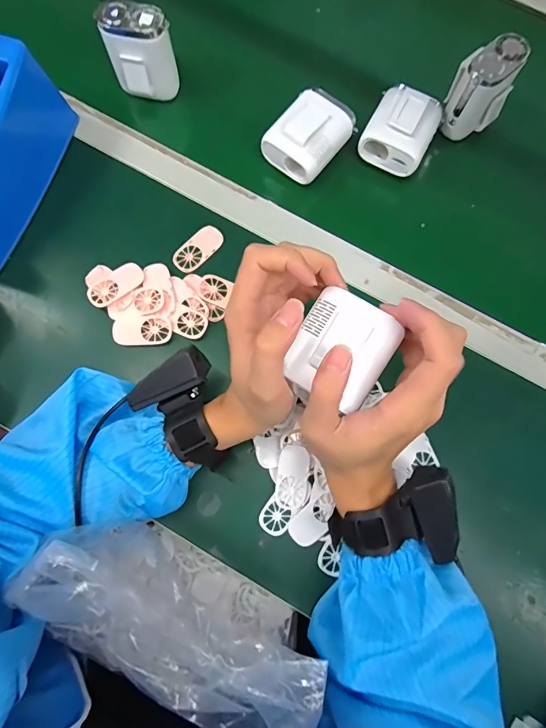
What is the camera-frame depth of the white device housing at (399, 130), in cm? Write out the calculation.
Edge pixels: (420, 91), (380, 169)
Actual size across the line of sight ≈ 9.4 cm
Size in the image = √((420 - 380)² + (169 - 91)²) = 88 px
Focal length ≈ 420 px
Depth = focal length × actual size / size in the image = 420 × 9.4 / 88 = 44.9 cm
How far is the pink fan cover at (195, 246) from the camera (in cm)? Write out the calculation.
Edge pixels: (177, 268), (219, 230)
Actual size across the line of sight ≈ 6.0 cm
Size in the image = √((219 - 177)² + (268 - 230)²) = 57 px
Depth = focal length × actual size / size in the image = 420 × 6.0 / 57 = 44.2 cm
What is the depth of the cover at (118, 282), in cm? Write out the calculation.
Edge pixels: (87, 299), (139, 266)
Actual size across the line of sight ≈ 6.1 cm
Size in the image = √((139 - 87)² + (299 - 266)²) = 62 px
Depth = focal length × actual size / size in the image = 420 × 6.1 / 62 = 41.3 cm
